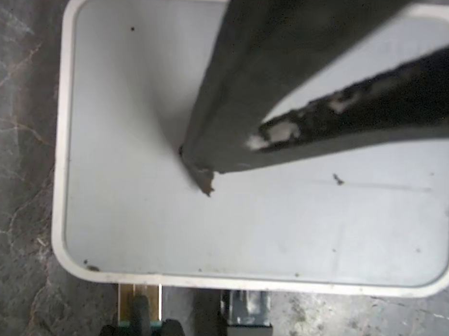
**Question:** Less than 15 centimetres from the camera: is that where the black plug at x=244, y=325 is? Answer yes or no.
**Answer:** yes

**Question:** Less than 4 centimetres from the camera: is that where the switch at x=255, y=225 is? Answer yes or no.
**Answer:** no

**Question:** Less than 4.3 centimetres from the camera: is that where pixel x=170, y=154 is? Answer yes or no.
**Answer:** no

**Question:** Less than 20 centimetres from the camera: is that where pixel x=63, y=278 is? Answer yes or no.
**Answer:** yes

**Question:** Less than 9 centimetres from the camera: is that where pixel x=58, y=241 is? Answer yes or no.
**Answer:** yes

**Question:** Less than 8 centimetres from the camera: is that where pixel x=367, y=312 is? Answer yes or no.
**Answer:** no

